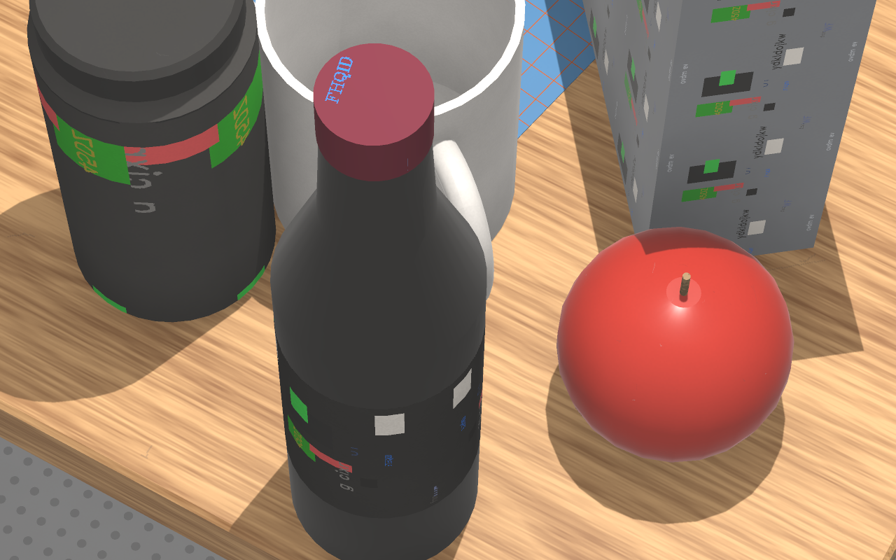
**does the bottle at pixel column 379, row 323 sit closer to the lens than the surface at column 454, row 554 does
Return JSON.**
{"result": true}

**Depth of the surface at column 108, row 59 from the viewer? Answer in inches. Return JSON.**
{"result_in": 31}

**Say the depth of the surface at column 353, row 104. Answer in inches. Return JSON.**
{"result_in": 27}

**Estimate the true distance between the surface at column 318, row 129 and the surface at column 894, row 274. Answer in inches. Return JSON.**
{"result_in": 12}

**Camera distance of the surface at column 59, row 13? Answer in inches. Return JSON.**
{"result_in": 31}

